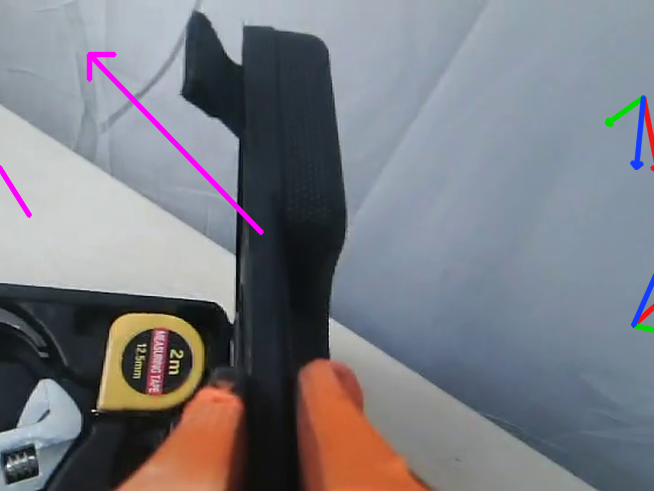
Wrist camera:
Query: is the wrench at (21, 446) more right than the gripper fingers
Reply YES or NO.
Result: NO
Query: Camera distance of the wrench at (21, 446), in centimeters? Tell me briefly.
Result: About 29.6cm from the camera.
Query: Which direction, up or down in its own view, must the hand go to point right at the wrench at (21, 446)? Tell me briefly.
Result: Shift down, then it points at the wrench at (21, 446).
